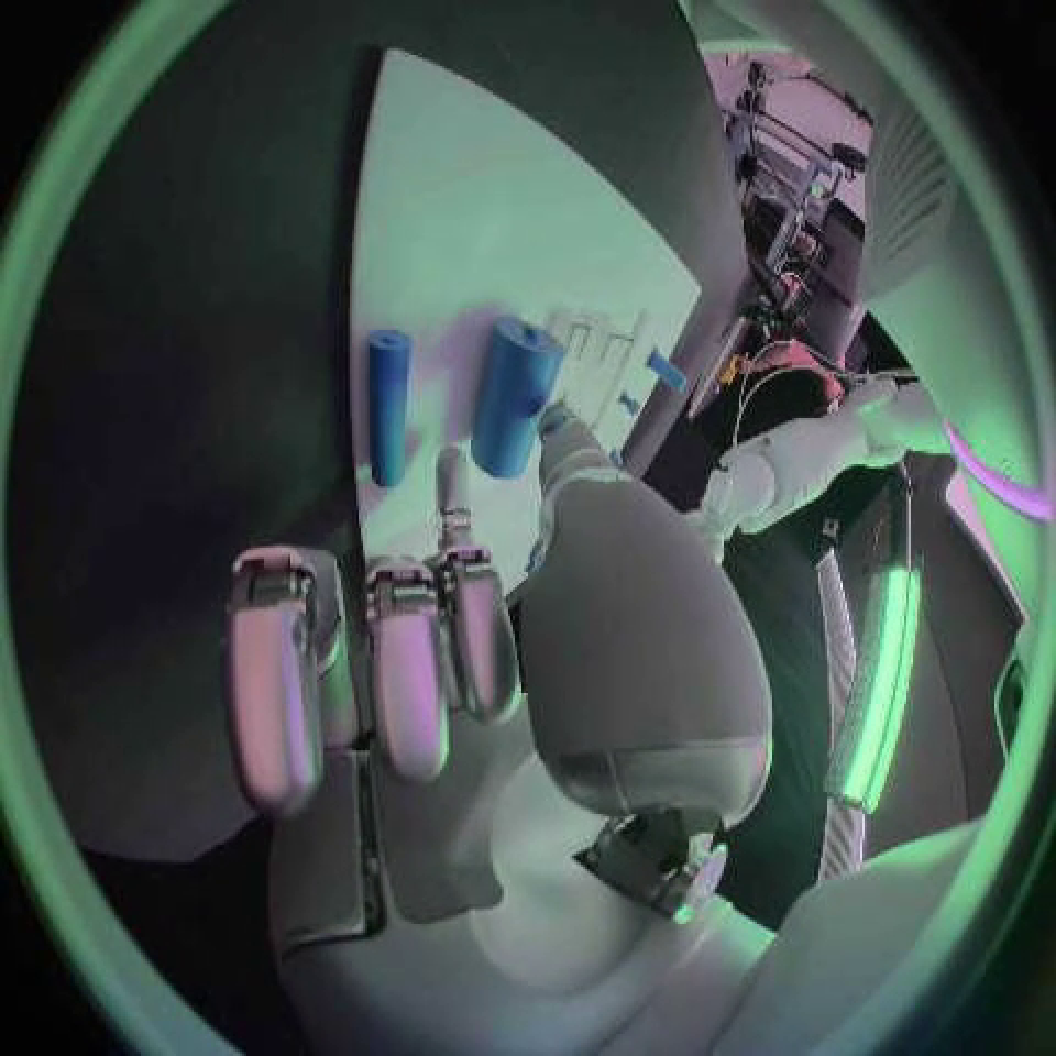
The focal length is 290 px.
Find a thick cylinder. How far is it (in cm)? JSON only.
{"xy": [515, 397], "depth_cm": 12.5}
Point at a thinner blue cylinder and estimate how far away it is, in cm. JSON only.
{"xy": [388, 403], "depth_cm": 9.9}
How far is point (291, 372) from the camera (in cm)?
7.5
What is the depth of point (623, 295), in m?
0.180
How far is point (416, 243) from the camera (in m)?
0.078
